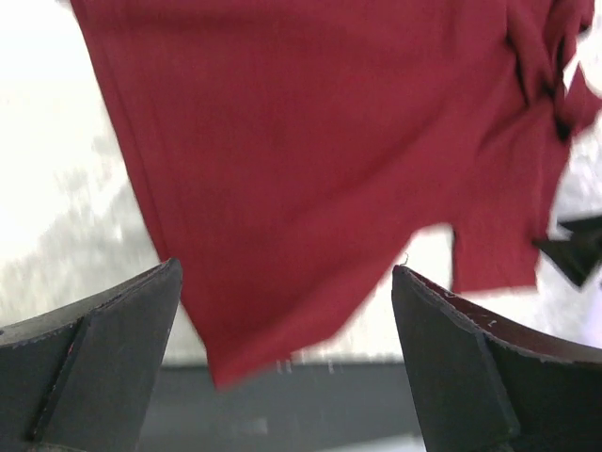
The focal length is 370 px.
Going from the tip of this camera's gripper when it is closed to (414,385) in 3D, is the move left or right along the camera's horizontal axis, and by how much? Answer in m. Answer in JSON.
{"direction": "right", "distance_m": 0.043}

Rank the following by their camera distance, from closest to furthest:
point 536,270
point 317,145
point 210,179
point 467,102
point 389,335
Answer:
point 210,179 < point 317,145 < point 467,102 < point 389,335 < point 536,270

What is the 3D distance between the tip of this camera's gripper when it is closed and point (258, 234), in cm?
16.8

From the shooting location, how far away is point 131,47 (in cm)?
23.7

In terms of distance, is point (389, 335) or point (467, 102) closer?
point (467, 102)

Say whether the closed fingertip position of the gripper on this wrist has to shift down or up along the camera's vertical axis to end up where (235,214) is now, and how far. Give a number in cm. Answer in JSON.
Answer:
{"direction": "up", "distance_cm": 2.9}

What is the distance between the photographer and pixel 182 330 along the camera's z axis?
1.013ft

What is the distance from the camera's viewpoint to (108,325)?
0.094 meters

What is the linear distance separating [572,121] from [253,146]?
0.421 metres

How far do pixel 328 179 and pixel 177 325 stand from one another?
180 millimetres

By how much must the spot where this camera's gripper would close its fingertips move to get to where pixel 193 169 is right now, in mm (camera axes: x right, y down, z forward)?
(-74, -62, 126)

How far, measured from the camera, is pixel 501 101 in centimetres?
41.3

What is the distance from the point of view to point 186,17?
0.246 metres

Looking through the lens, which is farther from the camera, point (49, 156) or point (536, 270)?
point (536, 270)

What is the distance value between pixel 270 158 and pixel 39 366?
24.7 cm

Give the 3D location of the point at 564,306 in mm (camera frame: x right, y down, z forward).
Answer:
(448, 132, 615)

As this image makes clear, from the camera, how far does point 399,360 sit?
44.8 cm

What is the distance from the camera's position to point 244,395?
13.82 inches

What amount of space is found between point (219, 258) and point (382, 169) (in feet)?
0.575

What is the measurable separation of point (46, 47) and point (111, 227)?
11.7cm

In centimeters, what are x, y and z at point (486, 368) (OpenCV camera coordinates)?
(3.7, 2.8, 7.3)

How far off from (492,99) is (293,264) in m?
0.289

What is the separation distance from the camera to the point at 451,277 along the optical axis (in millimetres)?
452

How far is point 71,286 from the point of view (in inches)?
10.23

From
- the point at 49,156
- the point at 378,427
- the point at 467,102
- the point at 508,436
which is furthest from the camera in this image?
the point at 378,427

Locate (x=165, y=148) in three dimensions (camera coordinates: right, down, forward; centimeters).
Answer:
(-9.6, -5.7, 26.2)

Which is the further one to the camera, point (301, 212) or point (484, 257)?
point (484, 257)
